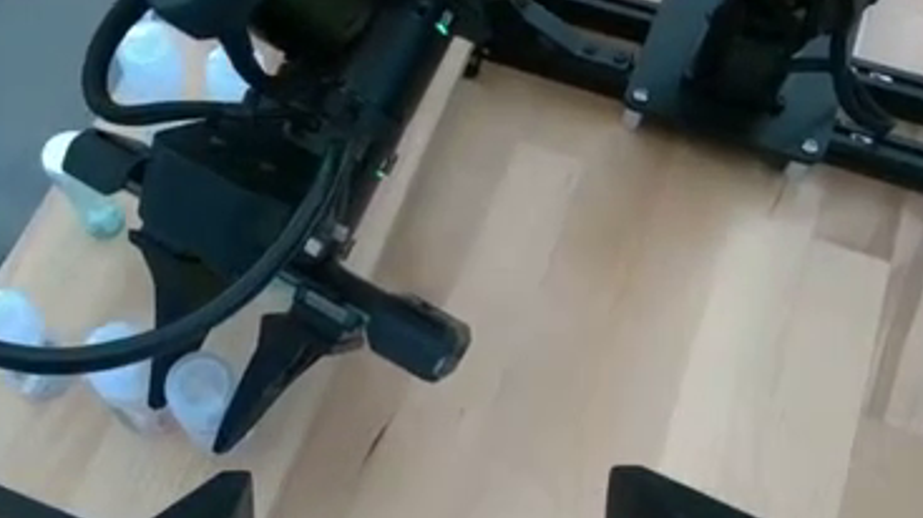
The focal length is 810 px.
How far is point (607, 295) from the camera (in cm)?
48.6
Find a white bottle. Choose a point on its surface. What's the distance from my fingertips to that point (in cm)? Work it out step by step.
Where the fingertips would meet: pixel (450, 510), depth ≈ 10.9 cm
White bottle: pixel (202, 380), depth ≈ 35.5 cm
Forward = object depth − fingertip depth = 35.5 − 10.9 = 24.6 cm
Right of the fingertips ≈ -8.5 cm
Down from the fingertips ≈ -1.5 cm
Total distance = √(forward² + right² + down²) = √(24.6² + (-8.5)² + (-1.5)²) = 26.1 cm
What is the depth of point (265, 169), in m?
0.293
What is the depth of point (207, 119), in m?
0.312
